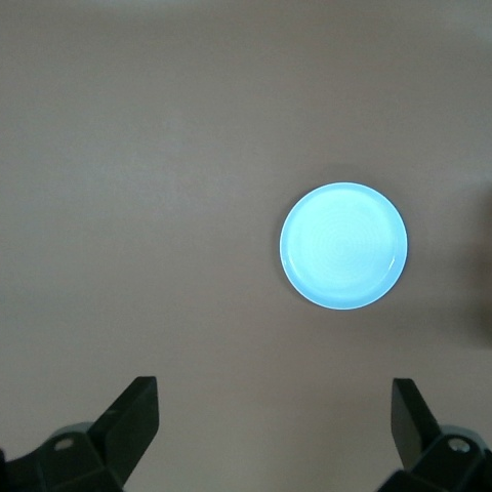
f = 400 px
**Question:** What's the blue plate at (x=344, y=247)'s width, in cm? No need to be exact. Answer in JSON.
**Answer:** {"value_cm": 19}

